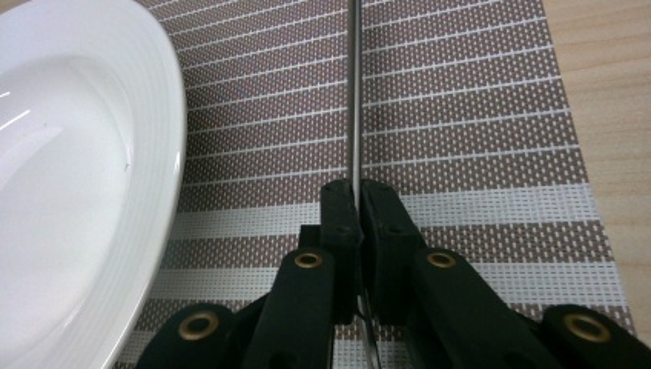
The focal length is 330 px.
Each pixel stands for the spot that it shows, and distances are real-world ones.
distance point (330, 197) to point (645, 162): 9.1 cm
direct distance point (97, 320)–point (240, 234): 5.0 cm
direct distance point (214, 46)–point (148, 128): 7.1 cm
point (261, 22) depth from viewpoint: 16.2 cm
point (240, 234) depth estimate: 12.6 cm
